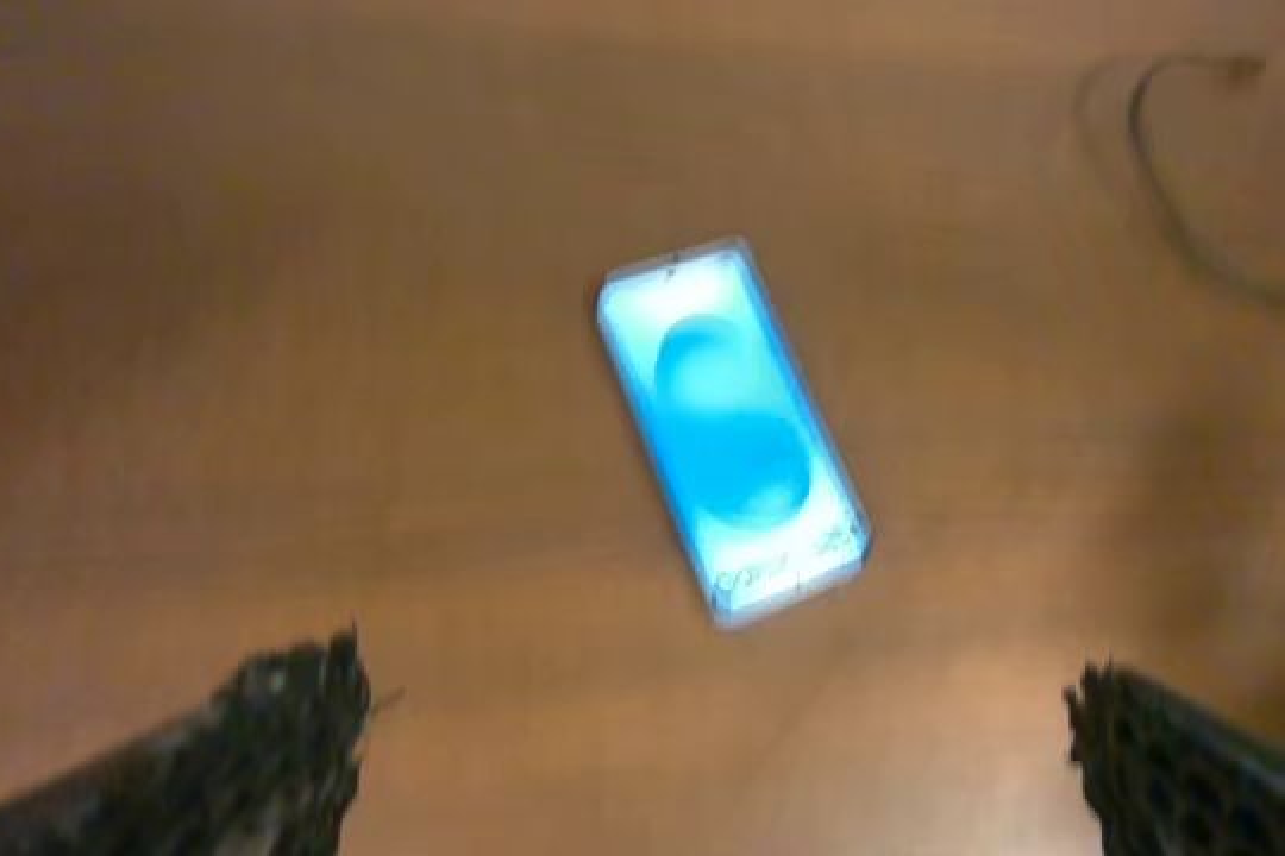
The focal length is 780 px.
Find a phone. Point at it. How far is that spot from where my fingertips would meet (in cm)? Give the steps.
Where the fingertips would meet: at (726, 703), depth ~ 9.5 cm
Phone: at (767, 514), depth ~ 33.5 cm
Ahead = object depth - fingertip depth = 33.5 - 9.5 = 24.0 cm
Right of the fingertips ~ 1.5 cm
Down from the fingertips ~ 0.3 cm
Straight-line distance = sqrt(ahead**2 + right**2 + down**2) = sqrt(24.0**2 + 1.5**2 + 0.3**2) = 24.0 cm
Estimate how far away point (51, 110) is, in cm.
32.8
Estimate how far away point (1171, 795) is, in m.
0.08
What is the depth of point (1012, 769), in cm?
33.5
